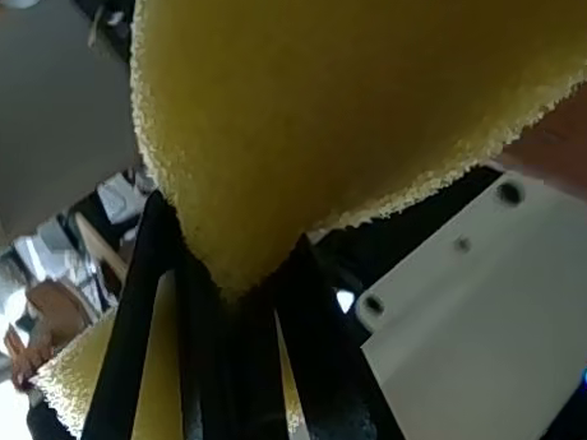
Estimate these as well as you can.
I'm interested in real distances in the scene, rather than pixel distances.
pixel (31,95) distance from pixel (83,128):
5.9 in
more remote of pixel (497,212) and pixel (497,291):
pixel (497,212)
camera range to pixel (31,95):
60.3 in
